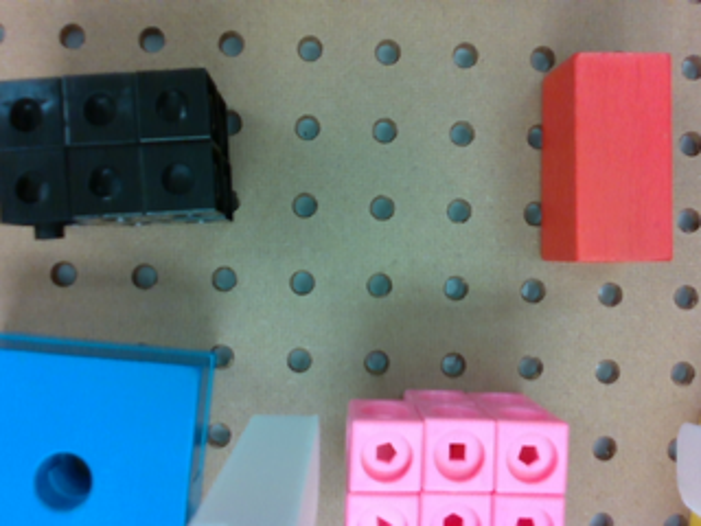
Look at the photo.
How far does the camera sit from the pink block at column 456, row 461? Looks like 18 cm.
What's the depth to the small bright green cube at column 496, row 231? I don't see a small bright green cube.
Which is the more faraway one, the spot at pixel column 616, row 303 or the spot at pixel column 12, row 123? The spot at pixel column 616, row 303 is the more distant one.
